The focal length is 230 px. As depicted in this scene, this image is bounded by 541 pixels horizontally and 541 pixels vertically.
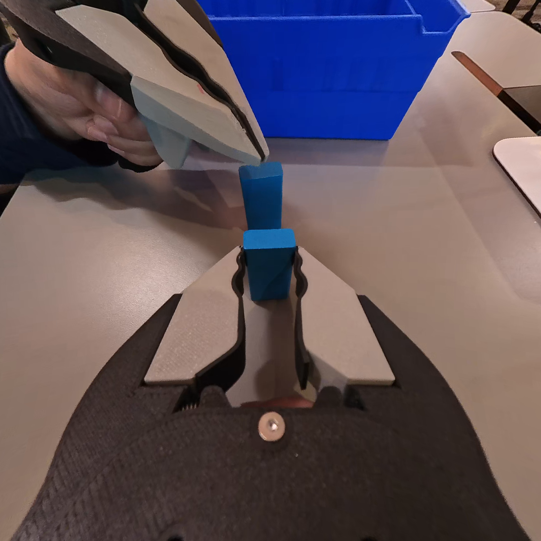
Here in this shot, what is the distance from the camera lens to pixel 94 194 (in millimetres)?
234

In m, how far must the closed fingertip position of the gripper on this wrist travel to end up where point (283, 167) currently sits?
0.137

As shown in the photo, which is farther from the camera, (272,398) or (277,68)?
(277,68)

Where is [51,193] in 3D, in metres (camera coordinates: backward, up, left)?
(-0.236, 0.080, 0.228)

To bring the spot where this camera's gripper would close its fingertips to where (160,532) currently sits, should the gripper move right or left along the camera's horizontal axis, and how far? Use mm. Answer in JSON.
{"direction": "left", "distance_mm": 18}

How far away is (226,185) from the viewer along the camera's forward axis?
0.236 meters

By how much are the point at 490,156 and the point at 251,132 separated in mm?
287

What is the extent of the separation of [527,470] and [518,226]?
18.7 cm

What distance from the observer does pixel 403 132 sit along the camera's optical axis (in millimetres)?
271

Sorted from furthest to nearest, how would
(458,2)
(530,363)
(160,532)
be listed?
(458,2), (530,363), (160,532)

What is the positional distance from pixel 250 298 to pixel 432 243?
0.164 m

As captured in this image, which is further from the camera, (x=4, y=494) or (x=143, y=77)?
(x=4, y=494)

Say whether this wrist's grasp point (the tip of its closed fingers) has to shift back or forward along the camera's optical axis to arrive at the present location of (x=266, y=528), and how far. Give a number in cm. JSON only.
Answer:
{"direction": "back", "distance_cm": 11.5}

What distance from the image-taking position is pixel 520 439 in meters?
0.132

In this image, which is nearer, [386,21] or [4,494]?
[4,494]

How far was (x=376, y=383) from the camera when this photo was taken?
0.063 m

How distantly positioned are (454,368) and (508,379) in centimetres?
3.2

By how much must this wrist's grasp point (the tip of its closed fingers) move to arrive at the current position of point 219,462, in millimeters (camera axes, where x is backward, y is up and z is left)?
(108, -52, 10)

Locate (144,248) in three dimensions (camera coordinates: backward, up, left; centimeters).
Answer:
(-20.2, 2.0, 11.2)

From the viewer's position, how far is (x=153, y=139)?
142 mm

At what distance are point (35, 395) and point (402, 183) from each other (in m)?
0.347

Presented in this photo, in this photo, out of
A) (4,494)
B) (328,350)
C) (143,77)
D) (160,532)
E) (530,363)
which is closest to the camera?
(160,532)

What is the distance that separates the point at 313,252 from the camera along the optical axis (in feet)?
0.645

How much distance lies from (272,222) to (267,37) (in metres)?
0.149

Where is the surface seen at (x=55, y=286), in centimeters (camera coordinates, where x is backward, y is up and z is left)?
(-18.6, -1.3, 17.6)

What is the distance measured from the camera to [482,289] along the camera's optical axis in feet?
0.579

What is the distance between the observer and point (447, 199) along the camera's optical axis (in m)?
0.220
